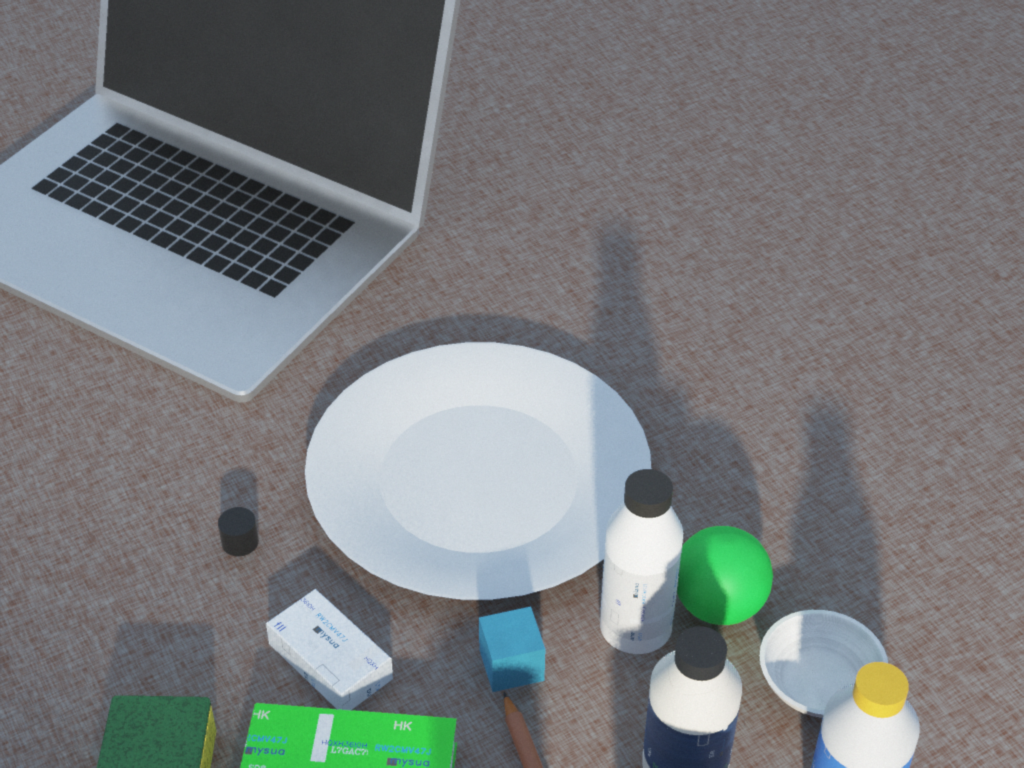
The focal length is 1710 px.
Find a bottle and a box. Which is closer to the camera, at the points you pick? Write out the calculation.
Bottle: at (869, 722), depth ≈ 98.3 cm
Box: at (329, 651), depth ≈ 112.0 cm
Compare the depths: 98.3 < 112.0
Closer to the camera: bottle
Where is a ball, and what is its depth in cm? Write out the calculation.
Pixel: (724, 575)
Edge pixels: (679, 570), (771, 581)
Span in the image = sqrt((771 - 679)^2 + (581 - 570)^2) = 93 px
Physical span ≈ 6.1 cm
Distance from the camera = focal length * physical span / span in the image = 1710 * 6.1 / 93 = 112.2 cm
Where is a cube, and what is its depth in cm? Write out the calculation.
Pixel: (511, 649)
Edge pixels: (504, 612), (520, 685)
Span in the image = sqrt((520 - 504)^2 + (685 - 612)^2) = 75 px
Physical span ≈ 4.9 cm
Distance from the camera = focal length * physical span / span in the image = 1710 * 4.9 / 75 = 111.7 cm
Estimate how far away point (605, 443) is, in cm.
127.0
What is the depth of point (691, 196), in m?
1.494
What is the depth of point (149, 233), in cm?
143.5
